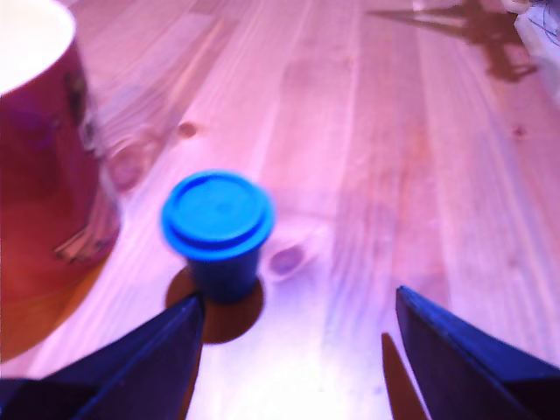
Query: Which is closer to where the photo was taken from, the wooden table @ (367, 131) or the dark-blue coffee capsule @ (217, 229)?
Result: The dark-blue coffee capsule
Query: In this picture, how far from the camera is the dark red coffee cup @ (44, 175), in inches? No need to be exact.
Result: About 4 in
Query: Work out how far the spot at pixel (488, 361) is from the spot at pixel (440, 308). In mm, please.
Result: About 30 mm
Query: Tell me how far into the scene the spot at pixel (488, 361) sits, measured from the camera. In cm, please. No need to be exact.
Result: About 8 cm
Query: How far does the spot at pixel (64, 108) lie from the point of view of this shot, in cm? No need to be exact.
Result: About 11 cm
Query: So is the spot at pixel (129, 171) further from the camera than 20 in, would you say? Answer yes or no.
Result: No
